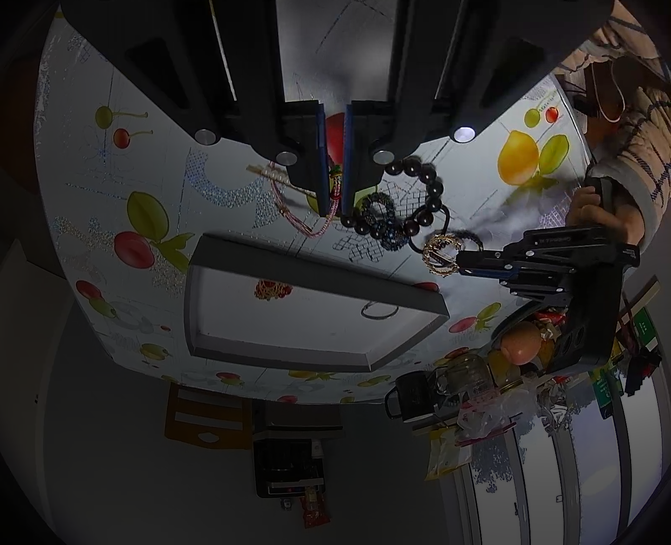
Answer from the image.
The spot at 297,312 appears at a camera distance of 0.307m.
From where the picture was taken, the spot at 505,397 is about 0.493m away.
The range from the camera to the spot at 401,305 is 0.259m.
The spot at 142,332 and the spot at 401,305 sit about 0.388m from each other.
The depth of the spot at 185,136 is 0.136m.
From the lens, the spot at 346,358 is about 0.409m away.
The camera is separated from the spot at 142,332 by 0.316m.
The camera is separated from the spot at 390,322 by 0.357m.
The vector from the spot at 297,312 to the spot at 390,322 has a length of 0.136m.
